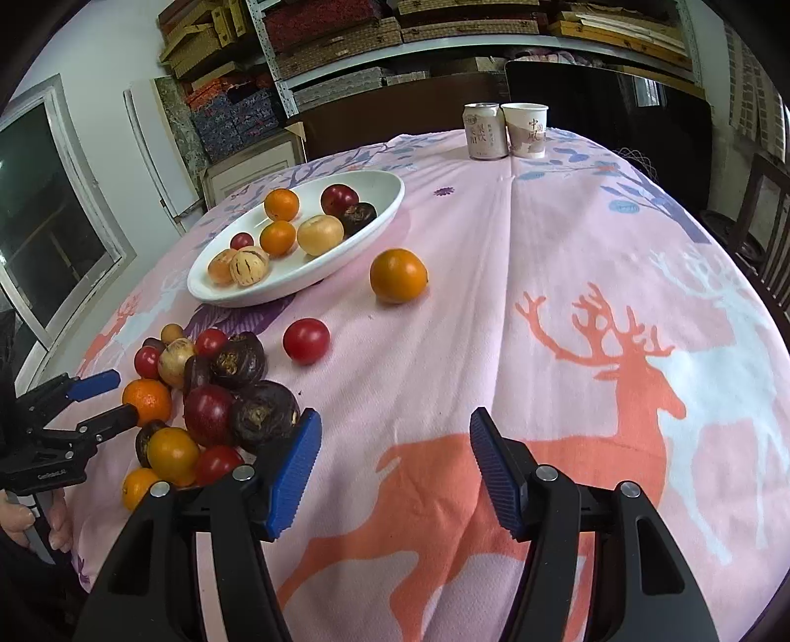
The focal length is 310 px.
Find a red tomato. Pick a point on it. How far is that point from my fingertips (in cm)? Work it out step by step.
Where the fingertips would meet: at (399, 420), depth ≈ 12.9 cm
Red tomato: at (305, 340), depth ≈ 17.9 cm
Forward = object depth − fingertip depth = 17.9 − 12.9 = 5.0 cm
Right of the fingertips ≈ -5.7 cm
Down from the fingertips ≈ -3.5 cm
Straight-line distance = √(forward² + right² + down²) = √(5.0² + (-5.7)² + (-3.5)²) = 8.4 cm
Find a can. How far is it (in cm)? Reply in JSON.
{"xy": [484, 119], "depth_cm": 34.5}
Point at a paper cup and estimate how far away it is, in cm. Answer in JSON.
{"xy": [525, 119], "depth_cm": 32.2}
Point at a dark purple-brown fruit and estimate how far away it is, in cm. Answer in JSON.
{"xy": [264, 413], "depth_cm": 14.6}
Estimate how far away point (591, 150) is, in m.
0.342
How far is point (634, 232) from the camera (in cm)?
19.3
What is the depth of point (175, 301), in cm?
32.0
